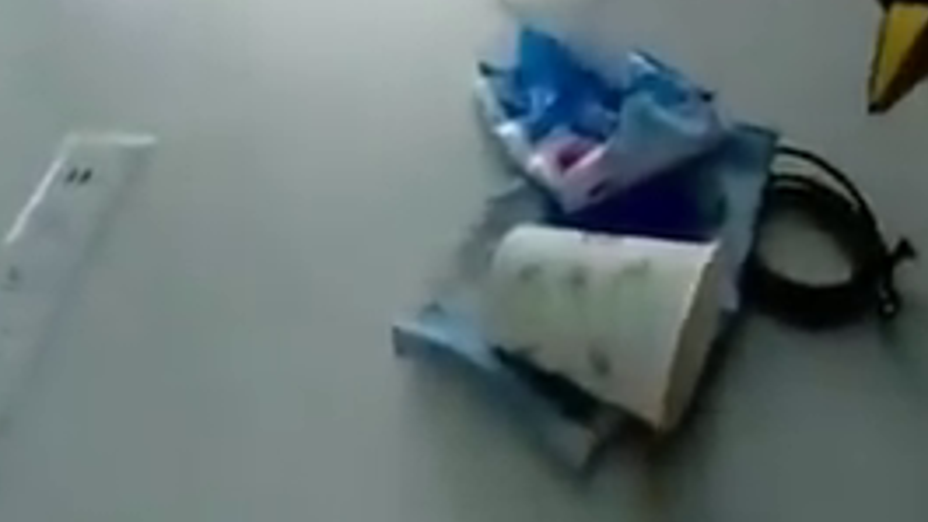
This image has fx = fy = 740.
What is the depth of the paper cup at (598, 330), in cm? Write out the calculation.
True size ~ 6.1 cm
Edge pixels: (592, 393), (608, 237)
Size in the image = sqrt((608 - 592)**2 + (393 - 237)**2) = 157 px
Depth = focal length * true size / size in the image = 740 * 6.1 / 157 = 28.8 cm
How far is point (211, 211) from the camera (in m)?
0.395
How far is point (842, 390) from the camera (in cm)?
29.7
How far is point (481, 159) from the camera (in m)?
0.411
